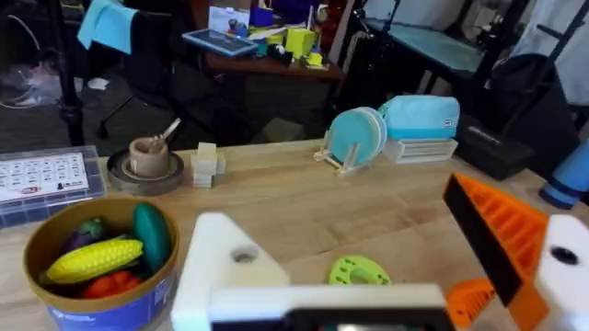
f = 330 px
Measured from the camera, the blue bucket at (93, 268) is 0.33m away.
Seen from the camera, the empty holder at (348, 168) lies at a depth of 0.71m.
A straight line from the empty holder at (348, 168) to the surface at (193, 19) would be 1.91m long.
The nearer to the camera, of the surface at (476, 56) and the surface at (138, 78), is the surface at (138, 78).
